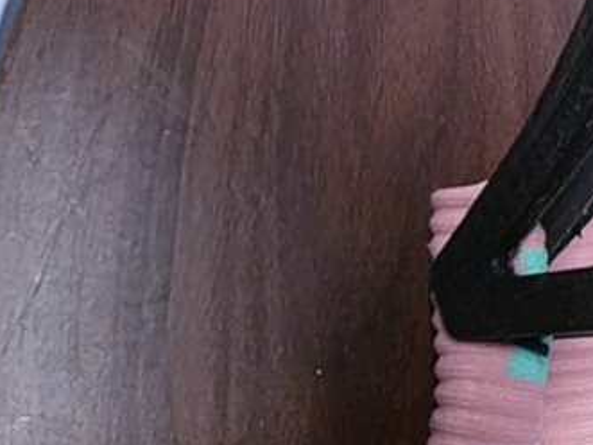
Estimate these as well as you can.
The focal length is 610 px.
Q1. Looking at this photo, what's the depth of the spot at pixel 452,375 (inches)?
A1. 4.1 in

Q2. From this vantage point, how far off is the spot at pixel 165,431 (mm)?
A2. 109 mm

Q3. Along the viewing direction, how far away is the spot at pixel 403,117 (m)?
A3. 0.135 m

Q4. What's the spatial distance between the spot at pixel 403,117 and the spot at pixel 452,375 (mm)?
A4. 60 mm

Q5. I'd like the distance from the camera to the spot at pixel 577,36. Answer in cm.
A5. 8.1 cm

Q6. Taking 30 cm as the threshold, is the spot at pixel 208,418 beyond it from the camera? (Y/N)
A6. N

